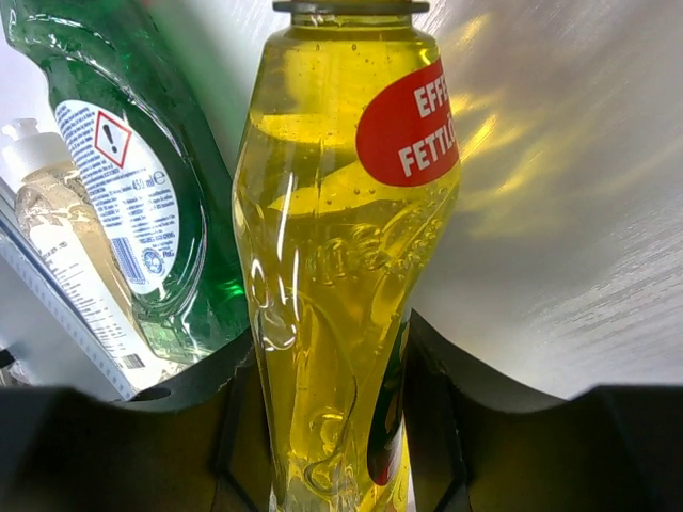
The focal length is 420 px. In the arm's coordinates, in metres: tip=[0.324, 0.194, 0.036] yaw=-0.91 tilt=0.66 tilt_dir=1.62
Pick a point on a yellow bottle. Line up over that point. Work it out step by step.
Yellow bottle: at (347, 180)
Spot straight below the gripper: (380, 277)
Gap right in the picture ≈ 0.029 m, ignoring height (the point only appears left of the landing spot because of the viewpoint)
Gap up in the picture ≈ 0.067 m
Picture right, in the arm's axes = (cos(yaw), sin(yaw)) = (cos(-0.91), sin(-0.91)) = (0.614, -0.790)
Picture up, in the arm's axes = (-sin(yaw), cos(yaw)) = (0.790, 0.614)
Move = gap right · picture right + gap up · picture up = 0.029 · (0.614, -0.790) + 0.067 · (0.790, 0.614) = (0.071, 0.018) m
Target = tip + move = (0.324, 0.194) + (0.071, 0.018) = (0.395, 0.212) m
Distance to move = √(0.071² + 0.018²) = 0.073 m
Lined up already (within 0.02 m)? 0.073 ≥ 0.02, so no
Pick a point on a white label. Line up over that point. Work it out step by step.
White label: at (126, 181)
Spot straight below the gripper: (380, 277)
Gap right in the picture ≈ -0.088 m
Gap up in the picture ≈ 0.039 m
Picture right, in the arm's axes = (cos(yaw), sin(yaw)) = (cos(-0.91), sin(-0.91)) = (0.614, -0.790)
Picture up, in the arm's axes = (-sin(yaw), cos(yaw)) = (0.790, 0.614)
Move = gap right · picture right + gap up · picture up = -0.088 · (0.614, -0.790) + 0.039 · (0.790, 0.614) = (-0.023, 0.093) m
Target = tip + move = (0.324, 0.194) + (-0.023, 0.093) = (0.301, 0.287) m
Distance to move = √((-0.023)² + 0.093²) = 0.096 m
Lined up already (within 0.02 m)? 0.096 ≥ 0.02, so no
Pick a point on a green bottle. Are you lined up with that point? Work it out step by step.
Green bottle: at (131, 122)
Spot straight below the gripper: (380, 277)
Gap right in the picture ≈ -0.080 m
Gap up in the picture ≈ 0.061 m
Picture right, in the arm's axes = (cos(yaw), sin(yaw)) = (cos(-0.91), sin(-0.91)) = (0.614, -0.790)
Picture up, in the arm's axes = (-sin(yaw), cos(yaw)) = (0.790, 0.614)
Move = gap right · picture right + gap up · picture up = -0.080 · (0.614, -0.790) + 0.061 · (0.790, 0.614) = (-0.001, 0.101) m
Target = tip + move = (0.324, 0.194) + (-0.001, 0.101) = (0.323, 0.295) m
Distance to move = √((-0.001)² + 0.101²) = 0.101 m
Lined up (within 0.02 m)? 0.101 ≥ 0.02, so no
